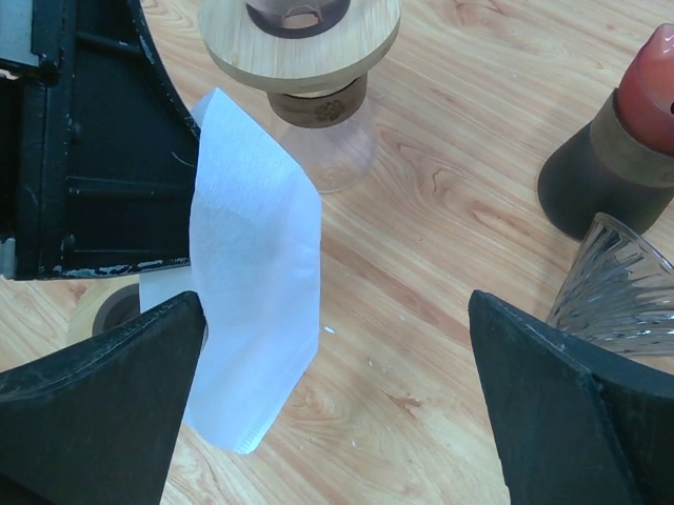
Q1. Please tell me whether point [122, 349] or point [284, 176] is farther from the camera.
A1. The farther one is point [284, 176].

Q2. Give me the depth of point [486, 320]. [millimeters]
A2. Close to 132 millimetres.

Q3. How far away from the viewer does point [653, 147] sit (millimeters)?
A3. I'd say 254 millimetres.

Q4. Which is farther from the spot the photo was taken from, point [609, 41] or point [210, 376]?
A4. My answer is point [609, 41].

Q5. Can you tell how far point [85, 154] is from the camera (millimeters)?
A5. Close to 122 millimetres.

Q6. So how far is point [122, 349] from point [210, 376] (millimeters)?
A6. About 76 millimetres, straight-line.

